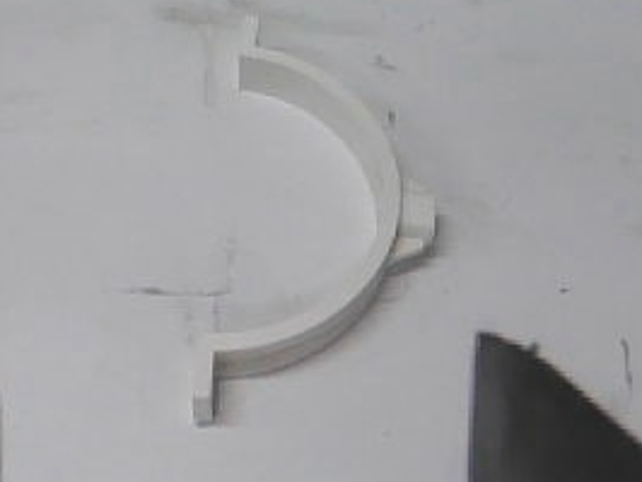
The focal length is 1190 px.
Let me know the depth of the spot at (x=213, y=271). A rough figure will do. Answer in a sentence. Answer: The range from the camera to the spot at (x=213, y=271) is 16 inches.
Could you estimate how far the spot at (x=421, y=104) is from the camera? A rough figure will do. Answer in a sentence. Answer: The spot at (x=421, y=104) lies at roughly 17 inches from the camera.
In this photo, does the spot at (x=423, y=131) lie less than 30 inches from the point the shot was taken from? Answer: Yes
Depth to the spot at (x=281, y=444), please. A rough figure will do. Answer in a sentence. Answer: From the viewpoint of this photo, the spot at (x=281, y=444) is 15 inches away.
